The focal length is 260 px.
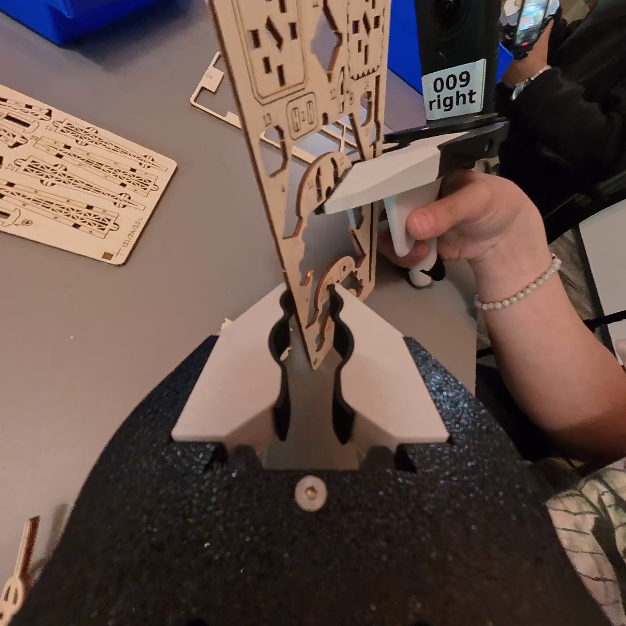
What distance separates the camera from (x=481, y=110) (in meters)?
0.186

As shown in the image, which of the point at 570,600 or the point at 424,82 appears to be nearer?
the point at 570,600

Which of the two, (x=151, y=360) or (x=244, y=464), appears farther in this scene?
(x=151, y=360)

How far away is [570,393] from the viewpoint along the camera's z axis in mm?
244

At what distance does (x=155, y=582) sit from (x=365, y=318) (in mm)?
89

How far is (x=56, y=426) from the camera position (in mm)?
113

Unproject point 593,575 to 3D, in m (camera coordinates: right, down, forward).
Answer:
(0.176, 0.165, 0.165)

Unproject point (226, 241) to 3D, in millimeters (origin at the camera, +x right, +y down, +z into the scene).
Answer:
(-60, -49, 181)

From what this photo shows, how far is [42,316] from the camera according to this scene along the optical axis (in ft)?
0.408

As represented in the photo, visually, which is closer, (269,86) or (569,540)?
(269,86)

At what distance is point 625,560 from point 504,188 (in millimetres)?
246

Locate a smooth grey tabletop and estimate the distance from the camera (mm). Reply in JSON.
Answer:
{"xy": [142, 305], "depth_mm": 144}

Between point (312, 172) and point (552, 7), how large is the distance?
0.743 meters

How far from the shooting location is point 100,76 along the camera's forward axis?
187 mm

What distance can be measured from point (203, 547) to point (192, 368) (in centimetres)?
4.8

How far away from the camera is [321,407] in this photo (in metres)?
0.165

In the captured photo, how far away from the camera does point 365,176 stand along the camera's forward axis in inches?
4.75

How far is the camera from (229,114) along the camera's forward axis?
0.740ft
